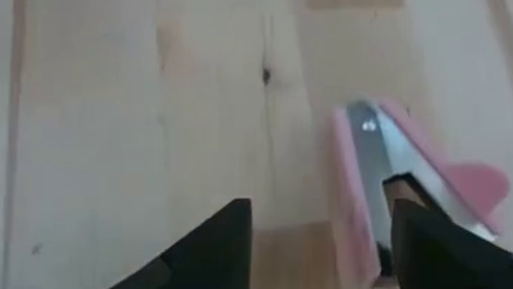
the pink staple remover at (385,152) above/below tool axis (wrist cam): 0.6 cm up.
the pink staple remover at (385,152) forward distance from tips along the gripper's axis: 2.7 cm.
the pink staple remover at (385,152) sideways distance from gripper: 1.9 cm to the right.
